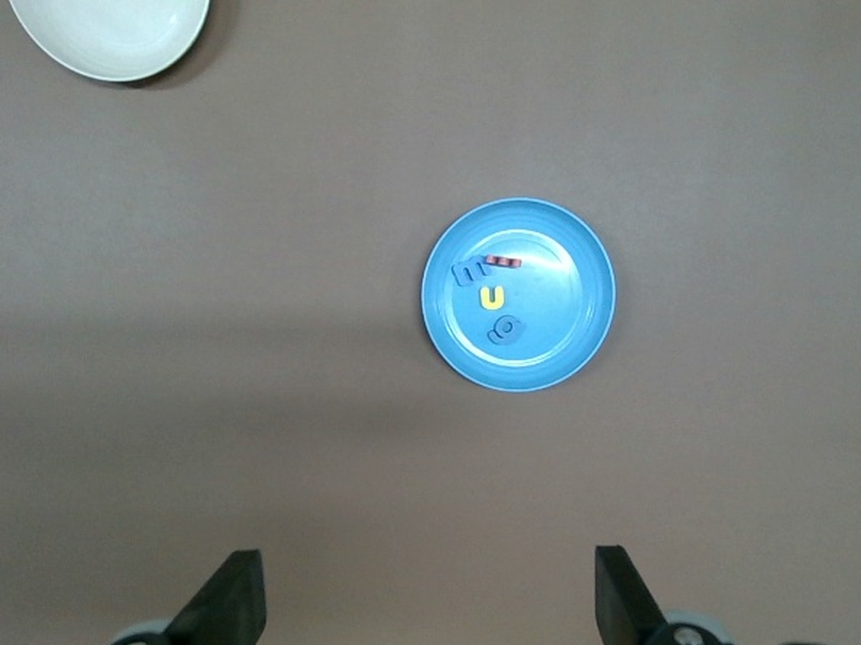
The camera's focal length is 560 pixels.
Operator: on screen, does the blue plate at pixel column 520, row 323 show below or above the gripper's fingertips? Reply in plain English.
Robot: In the shot, the blue plate at pixel column 520, row 323 is above the gripper's fingertips.
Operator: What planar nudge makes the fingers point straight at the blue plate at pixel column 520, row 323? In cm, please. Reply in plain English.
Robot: For the TCP to aim directly at the blue plate, the required in-plane correction is 7.1 cm right and 3.9 cm up.
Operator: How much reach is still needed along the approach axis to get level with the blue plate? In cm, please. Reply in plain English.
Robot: Ignoring sideways offset, the blue plate is ahead of the fingertips along the tool axis by 43.7 cm.
